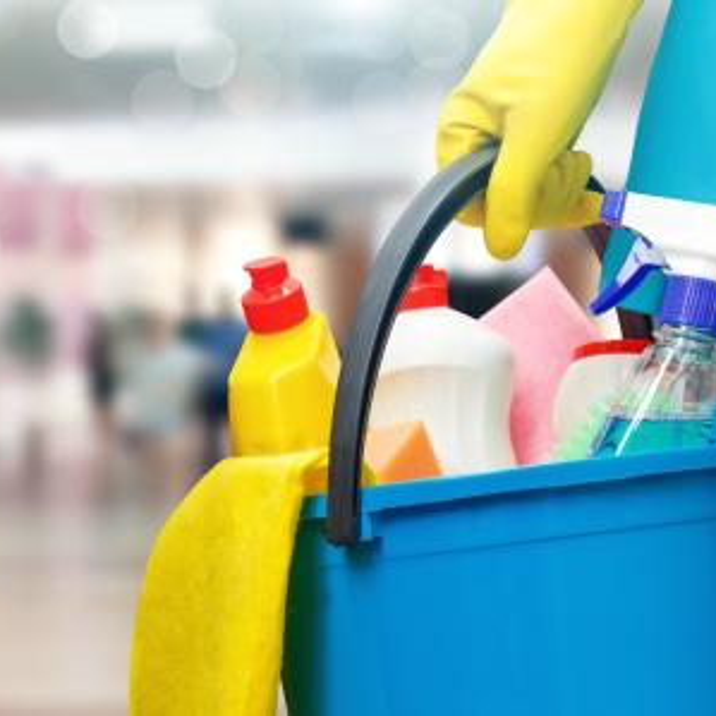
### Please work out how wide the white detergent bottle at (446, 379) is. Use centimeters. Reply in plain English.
The white detergent bottle at (446, 379) has a width of 9.7 centimeters.

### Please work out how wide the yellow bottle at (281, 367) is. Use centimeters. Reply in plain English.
The yellow bottle at (281, 367) has a width of 6.6 centimeters.

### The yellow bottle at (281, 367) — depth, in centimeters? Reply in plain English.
Seen from the camera, the yellow bottle at (281, 367) lies at a depth of 143.9 centimeters.

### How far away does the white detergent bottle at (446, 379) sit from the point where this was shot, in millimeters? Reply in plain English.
The distance between the lens and the white detergent bottle at (446, 379) is 1526 millimeters.

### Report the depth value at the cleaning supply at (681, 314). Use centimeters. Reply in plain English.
Measured from the camera, the cleaning supply at (681, 314) is 138.3 centimeters away.

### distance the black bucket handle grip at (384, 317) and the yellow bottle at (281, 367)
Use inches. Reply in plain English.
distance from the black bucket handle grip at (384, 317) to the yellow bottle at (281, 367) is roughly 4.9 inches

